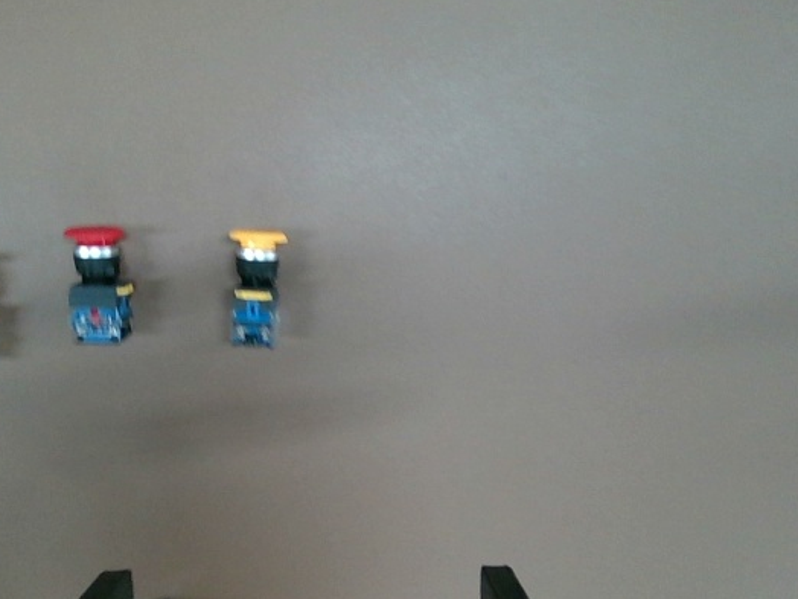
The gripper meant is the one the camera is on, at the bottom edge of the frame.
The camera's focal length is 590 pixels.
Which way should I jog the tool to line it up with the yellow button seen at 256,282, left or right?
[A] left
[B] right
[A] left
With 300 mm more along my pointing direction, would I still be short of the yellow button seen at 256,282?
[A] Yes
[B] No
[B] No
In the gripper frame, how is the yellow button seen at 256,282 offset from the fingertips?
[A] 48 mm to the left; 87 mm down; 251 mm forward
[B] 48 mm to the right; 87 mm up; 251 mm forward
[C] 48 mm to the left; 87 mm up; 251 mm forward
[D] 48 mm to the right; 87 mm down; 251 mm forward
[C] 48 mm to the left; 87 mm up; 251 mm forward
